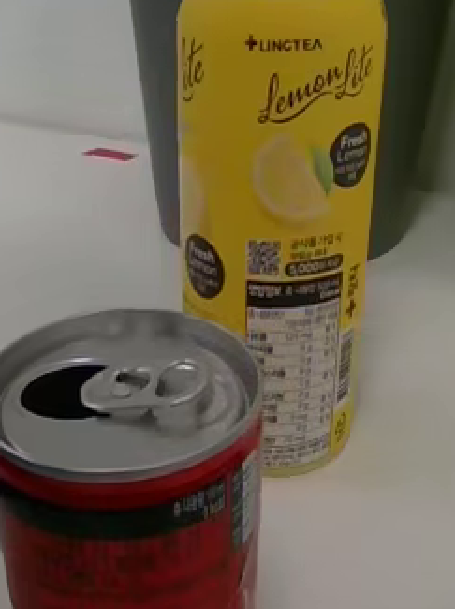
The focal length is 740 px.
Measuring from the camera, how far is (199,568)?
12.9cm

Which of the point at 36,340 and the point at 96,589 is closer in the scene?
the point at 96,589

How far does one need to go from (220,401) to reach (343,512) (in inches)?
5.31

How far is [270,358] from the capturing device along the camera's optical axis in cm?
23.9

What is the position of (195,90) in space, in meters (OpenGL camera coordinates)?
(-0.009, 0.061, -0.207)

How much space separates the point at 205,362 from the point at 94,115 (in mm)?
537

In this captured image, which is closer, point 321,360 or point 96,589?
point 96,589

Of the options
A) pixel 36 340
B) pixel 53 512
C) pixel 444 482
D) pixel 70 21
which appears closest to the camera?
pixel 53 512

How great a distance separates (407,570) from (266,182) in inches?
4.95

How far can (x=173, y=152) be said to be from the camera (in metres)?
0.406

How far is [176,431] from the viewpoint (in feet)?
0.412

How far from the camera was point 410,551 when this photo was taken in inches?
9.32

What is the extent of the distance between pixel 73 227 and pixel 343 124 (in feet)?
0.946

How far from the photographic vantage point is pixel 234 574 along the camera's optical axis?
0.454 ft

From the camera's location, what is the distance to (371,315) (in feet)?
1.209

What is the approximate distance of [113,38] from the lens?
1.935 ft

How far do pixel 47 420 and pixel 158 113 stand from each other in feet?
1.000

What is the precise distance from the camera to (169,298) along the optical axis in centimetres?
38.3

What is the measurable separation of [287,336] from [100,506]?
0.126 m

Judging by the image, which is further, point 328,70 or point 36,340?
point 328,70

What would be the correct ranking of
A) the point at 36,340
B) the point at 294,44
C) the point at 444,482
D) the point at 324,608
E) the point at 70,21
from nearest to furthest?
the point at 36,340 → the point at 294,44 → the point at 324,608 → the point at 444,482 → the point at 70,21

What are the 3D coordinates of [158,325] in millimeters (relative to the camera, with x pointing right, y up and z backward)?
(-15, -4, -156)

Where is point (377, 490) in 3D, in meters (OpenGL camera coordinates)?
(0.052, -0.064, -0.261)
